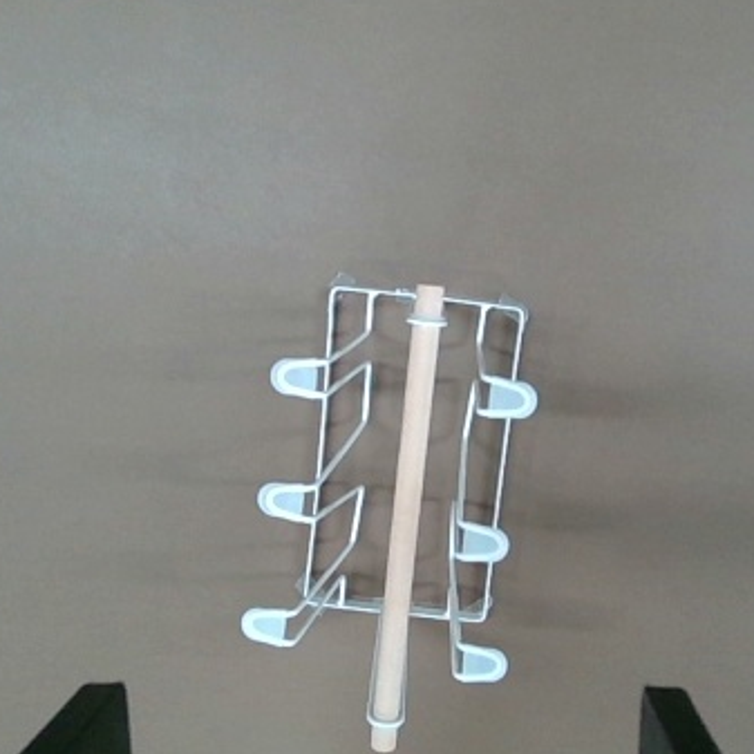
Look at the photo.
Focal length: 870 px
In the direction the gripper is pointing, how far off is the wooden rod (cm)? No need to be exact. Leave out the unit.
28
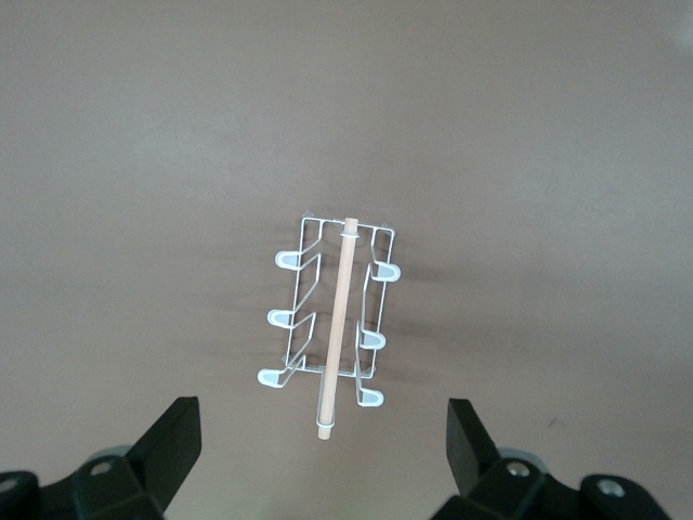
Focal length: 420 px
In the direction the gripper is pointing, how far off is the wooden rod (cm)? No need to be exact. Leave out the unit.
28
